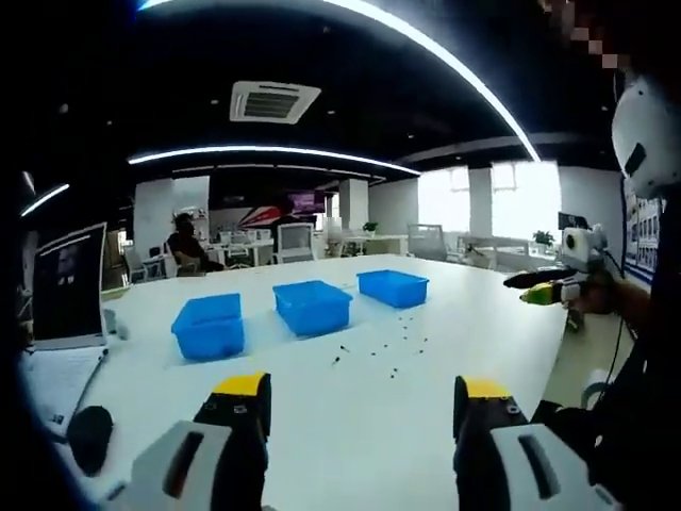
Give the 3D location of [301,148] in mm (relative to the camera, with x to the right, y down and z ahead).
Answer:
(-958, -2223, 3342)

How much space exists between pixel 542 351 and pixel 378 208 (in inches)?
234.33

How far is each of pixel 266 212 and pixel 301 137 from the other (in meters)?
2.305

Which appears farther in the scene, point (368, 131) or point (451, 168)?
point (451, 168)

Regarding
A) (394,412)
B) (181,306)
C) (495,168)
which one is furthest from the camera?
(495,168)

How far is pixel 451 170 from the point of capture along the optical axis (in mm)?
4603

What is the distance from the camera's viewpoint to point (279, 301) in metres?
0.444

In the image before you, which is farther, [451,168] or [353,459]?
[451,168]

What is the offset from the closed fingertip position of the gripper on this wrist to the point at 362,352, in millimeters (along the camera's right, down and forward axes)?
(10, 61, 193)

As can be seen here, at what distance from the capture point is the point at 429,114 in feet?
7.781

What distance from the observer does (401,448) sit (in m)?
0.151

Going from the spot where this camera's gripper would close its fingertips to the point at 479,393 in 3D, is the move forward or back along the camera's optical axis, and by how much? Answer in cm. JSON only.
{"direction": "back", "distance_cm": 4.1}

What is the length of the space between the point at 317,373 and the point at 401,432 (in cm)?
13.6

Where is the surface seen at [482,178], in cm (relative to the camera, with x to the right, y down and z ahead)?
(286.1, -224.8, 417.7)

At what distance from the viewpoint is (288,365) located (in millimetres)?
279

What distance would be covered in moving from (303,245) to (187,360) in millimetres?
2475

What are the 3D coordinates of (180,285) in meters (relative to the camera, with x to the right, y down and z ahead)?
(-0.705, 0.035, 0.691)

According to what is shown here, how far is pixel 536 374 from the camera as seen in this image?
21.4 centimetres

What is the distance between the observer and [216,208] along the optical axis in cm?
415.0

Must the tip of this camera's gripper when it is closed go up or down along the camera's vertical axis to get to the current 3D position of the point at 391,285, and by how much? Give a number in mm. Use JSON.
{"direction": "up", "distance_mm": 30}

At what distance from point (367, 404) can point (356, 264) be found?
87.7 centimetres

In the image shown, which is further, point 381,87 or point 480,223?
point 480,223

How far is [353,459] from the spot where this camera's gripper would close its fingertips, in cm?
10.3

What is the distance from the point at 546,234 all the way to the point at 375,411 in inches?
136.93

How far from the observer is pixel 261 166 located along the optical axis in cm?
410.3

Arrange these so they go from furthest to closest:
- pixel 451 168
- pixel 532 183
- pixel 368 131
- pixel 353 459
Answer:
1. pixel 451 168
2. pixel 532 183
3. pixel 368 131
4. pixel 353 459

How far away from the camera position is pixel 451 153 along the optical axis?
3.615 metres
